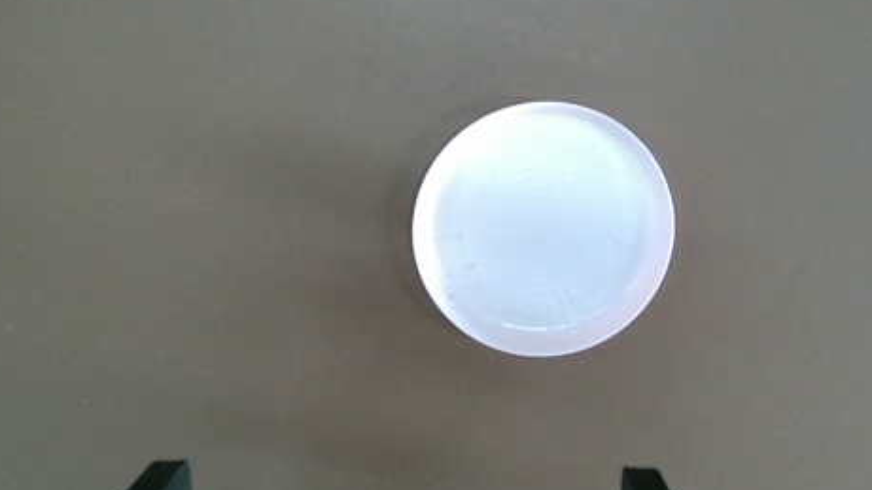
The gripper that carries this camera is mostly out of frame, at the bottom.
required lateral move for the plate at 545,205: Right.
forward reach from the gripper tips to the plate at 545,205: 14.6in.
